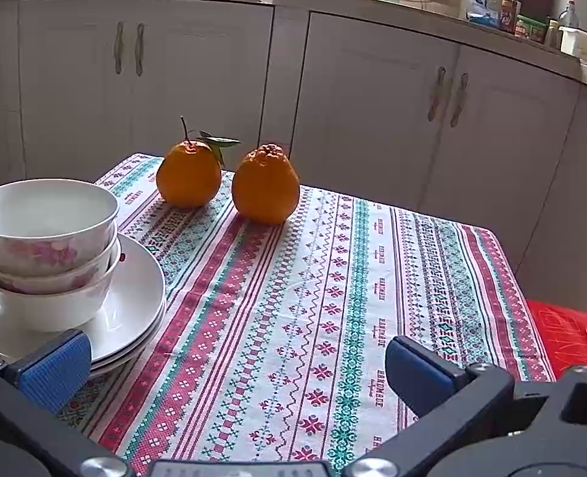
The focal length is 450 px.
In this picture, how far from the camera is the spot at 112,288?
37.2 centimeters.
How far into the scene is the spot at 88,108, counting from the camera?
117.5 centimeters.
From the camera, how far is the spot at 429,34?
99.4 centimeters.
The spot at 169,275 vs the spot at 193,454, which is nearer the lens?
The spot at 193,454.
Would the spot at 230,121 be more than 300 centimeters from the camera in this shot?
No.
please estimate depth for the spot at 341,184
123.8 centimeters.
